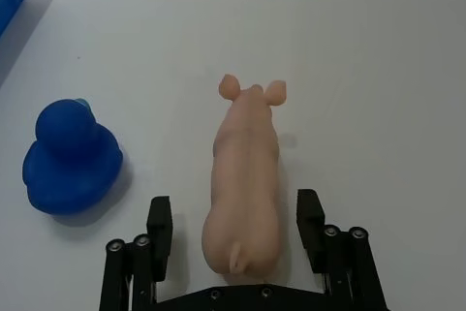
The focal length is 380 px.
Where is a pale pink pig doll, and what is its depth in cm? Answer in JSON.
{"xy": [240, 241], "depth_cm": 14.7}
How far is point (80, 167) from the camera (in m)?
0.171
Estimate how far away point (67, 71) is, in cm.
23.8
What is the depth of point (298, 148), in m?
0.206
